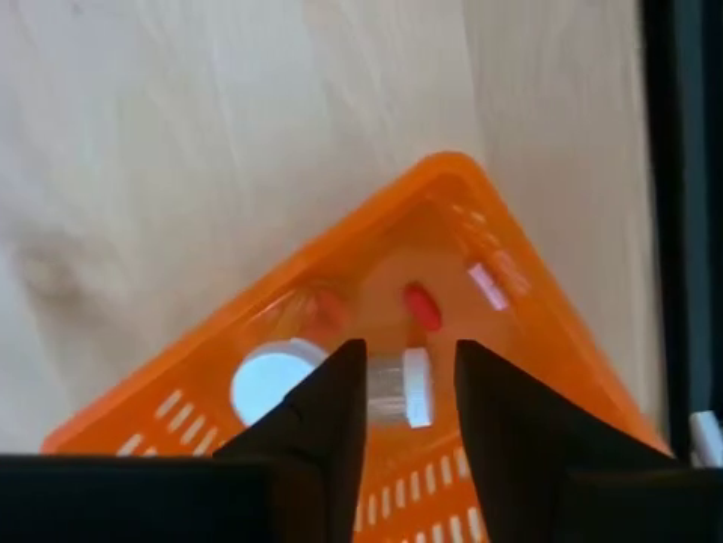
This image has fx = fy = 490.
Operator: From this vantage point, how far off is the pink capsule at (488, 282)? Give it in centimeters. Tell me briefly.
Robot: About 17.1cm from the camera.
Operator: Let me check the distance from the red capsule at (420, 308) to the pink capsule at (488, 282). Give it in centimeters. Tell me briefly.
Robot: Around 2.5cm, point to point.
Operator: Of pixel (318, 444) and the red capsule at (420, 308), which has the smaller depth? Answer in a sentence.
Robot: Pixel (318, 444) is nearer the lens.
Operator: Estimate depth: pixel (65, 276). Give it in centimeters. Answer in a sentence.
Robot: Pixel (65, 276) sits about 19.0cm away.
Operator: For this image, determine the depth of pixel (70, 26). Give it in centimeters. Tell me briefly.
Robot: Maybe 16.3cm.
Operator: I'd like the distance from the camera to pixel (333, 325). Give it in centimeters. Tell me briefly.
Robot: 17.4cm, roughly.
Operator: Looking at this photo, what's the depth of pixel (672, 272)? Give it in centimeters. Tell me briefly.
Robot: Roughly 17.6cm.
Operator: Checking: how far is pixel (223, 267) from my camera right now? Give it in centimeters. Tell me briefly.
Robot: Looks like 18.4cm.
